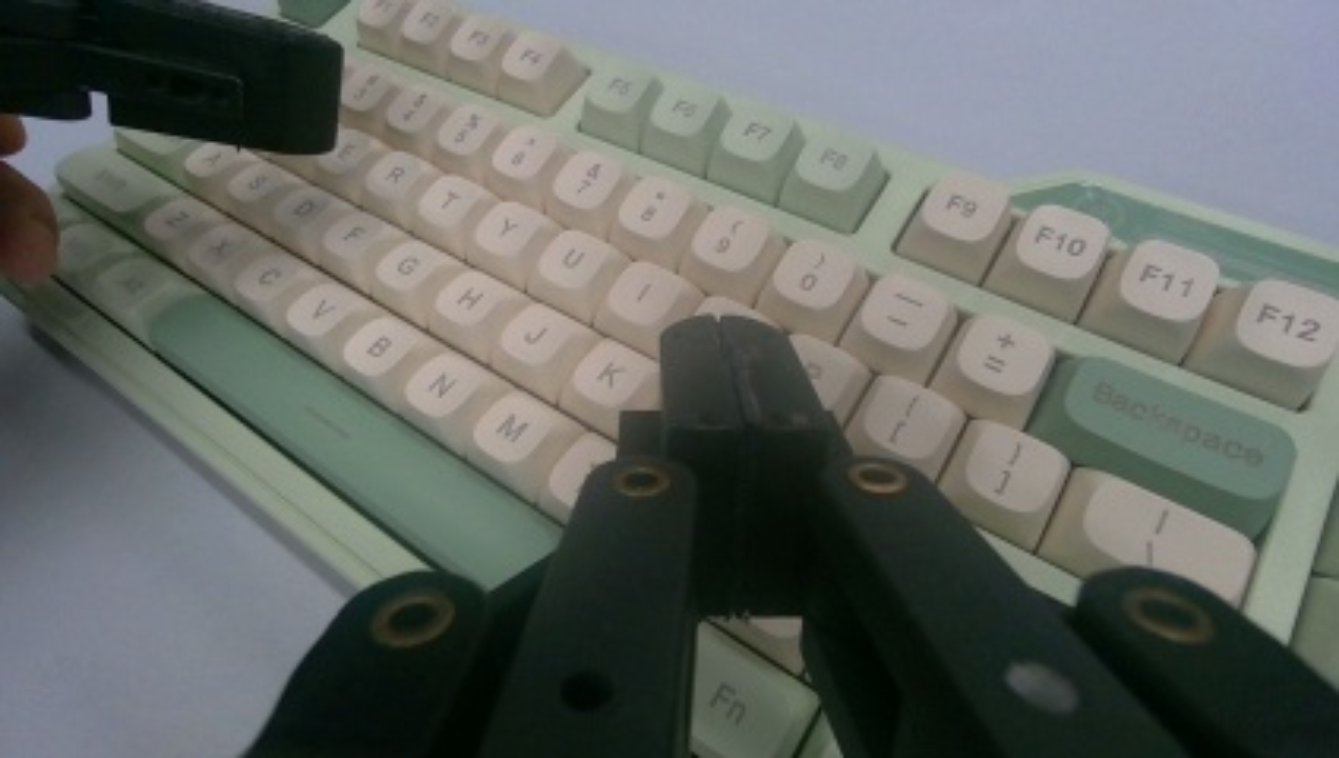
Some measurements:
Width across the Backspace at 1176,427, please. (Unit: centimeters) 1.7 centimeters
